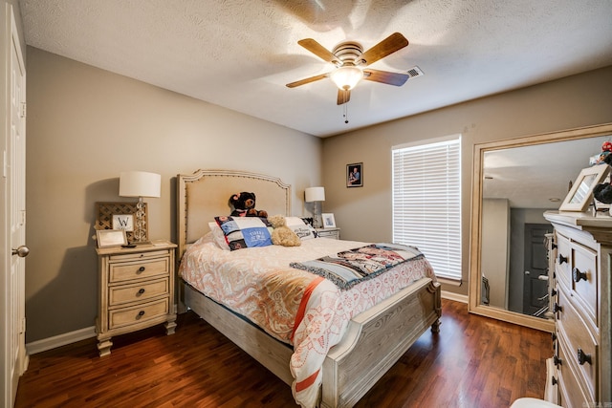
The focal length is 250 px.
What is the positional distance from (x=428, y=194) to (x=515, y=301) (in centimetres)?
156

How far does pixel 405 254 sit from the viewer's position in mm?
2271

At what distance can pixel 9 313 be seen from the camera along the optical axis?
1177mm

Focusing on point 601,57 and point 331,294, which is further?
point 601,57

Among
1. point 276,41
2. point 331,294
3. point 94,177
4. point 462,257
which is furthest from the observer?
point 462,257

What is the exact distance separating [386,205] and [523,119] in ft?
6.26

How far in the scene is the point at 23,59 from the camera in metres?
1.90

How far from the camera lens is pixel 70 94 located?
2.27 metres

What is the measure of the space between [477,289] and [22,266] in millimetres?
4265

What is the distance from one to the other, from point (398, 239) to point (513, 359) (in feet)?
6.53

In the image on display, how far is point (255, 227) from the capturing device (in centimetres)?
278

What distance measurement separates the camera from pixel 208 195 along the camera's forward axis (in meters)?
3.10

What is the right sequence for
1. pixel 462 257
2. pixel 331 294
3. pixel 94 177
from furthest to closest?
pixel 462 257, pixel 94 177, pixel 331 294

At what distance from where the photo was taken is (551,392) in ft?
4.84

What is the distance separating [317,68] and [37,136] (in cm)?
251

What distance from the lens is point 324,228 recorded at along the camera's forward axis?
13.5 ft

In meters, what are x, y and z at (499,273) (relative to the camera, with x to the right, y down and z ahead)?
(2.17, 0.78, 2.80)

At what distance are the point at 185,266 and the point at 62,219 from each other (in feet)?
3.67

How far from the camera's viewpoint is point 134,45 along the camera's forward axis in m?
2.08

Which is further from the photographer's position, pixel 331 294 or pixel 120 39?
pixel 120 39

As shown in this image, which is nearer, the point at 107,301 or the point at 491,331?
the point at 107,301

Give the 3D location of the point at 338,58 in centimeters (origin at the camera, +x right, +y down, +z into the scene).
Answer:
(26, -116, 200)

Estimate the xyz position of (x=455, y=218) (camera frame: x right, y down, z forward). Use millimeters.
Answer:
(1982, 190, 3312)
